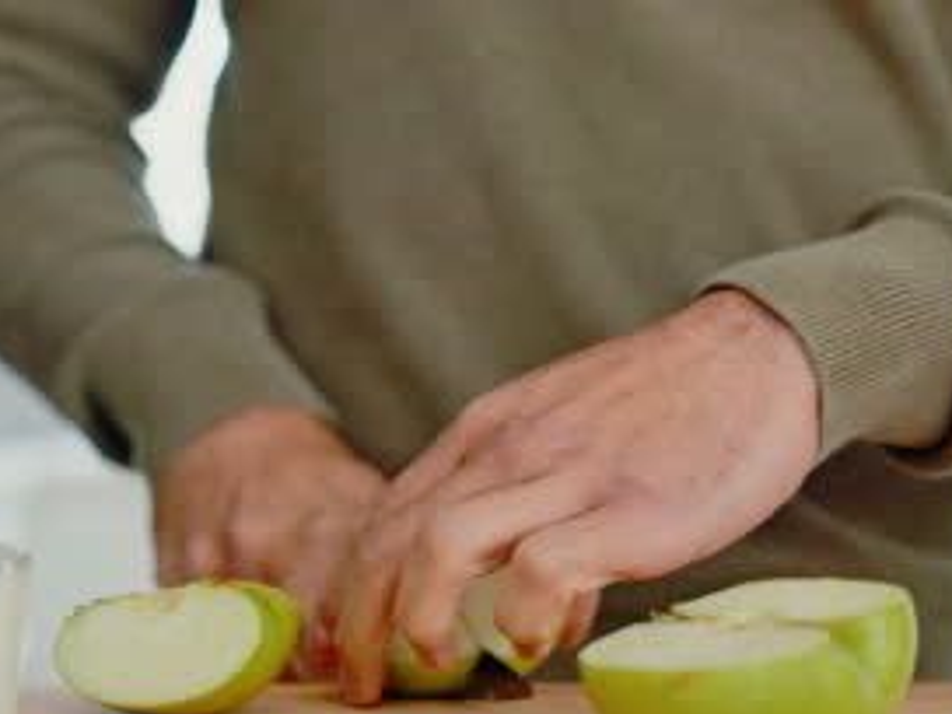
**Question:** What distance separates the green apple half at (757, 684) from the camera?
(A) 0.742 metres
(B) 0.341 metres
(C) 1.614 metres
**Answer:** A

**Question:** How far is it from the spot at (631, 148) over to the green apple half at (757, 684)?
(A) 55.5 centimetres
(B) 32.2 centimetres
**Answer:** B

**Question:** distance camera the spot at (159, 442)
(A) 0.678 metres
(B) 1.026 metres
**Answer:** B

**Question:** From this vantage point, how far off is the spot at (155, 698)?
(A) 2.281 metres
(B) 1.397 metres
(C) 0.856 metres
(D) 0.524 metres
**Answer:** C

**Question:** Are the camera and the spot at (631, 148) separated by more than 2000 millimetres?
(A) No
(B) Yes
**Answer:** A

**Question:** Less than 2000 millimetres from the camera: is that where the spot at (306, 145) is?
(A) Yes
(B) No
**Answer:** A

